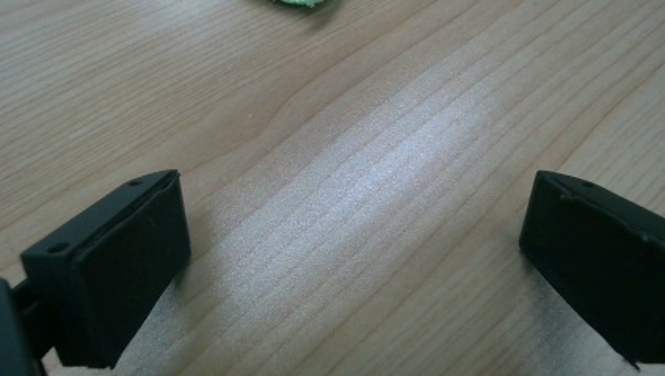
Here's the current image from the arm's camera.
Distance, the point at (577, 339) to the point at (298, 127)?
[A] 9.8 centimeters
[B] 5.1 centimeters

A

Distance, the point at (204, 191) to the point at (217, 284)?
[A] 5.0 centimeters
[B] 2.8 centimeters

B

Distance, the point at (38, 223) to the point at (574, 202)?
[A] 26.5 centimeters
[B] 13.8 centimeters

B

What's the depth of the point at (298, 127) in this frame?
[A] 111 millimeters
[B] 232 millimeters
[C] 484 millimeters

A

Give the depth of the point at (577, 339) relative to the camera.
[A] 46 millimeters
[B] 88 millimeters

B

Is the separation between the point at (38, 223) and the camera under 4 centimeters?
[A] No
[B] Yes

A

